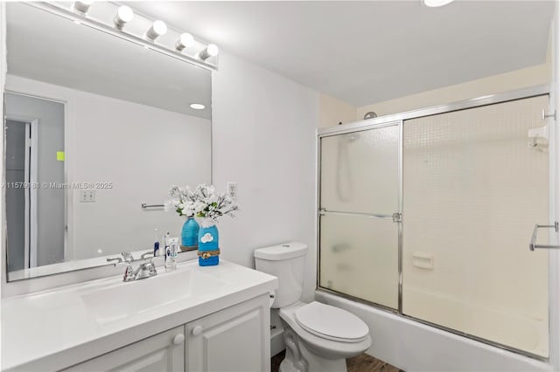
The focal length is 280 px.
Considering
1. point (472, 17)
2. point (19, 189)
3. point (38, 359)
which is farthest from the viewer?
point (472, 17)

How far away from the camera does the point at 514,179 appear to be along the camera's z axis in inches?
70.9

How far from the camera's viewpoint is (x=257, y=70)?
6.74 feet

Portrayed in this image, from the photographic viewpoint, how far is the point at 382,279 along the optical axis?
2203 mm

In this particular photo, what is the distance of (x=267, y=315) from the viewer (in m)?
1.38

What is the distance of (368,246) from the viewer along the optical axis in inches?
90.4

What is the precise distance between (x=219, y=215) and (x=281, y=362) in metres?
1.19

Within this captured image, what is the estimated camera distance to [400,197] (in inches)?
82.3

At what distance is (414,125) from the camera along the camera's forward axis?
208 centimetres

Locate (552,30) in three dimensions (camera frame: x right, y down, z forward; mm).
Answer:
(1488, -853, 1508)

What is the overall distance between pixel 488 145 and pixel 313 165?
1313mm

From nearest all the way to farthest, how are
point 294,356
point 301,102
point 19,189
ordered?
point 19,189 < point 294,356 < point 301,102

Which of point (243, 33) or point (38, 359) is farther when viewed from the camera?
point (243, 33)

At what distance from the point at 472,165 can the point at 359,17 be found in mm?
1309

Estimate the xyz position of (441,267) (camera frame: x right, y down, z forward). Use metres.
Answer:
(1.24, 0.63, 2.12)

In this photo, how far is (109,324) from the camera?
919 mm

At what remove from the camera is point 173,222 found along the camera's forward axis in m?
1.63

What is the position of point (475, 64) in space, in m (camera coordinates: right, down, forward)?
(1.43, -0.89, 2.02)

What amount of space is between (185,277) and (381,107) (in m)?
2.50

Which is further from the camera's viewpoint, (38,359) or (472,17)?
(472,17)

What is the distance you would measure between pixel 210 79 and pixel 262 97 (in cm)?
45

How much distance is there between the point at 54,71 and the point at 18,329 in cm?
107

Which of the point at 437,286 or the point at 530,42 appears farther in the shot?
the point at 437,286
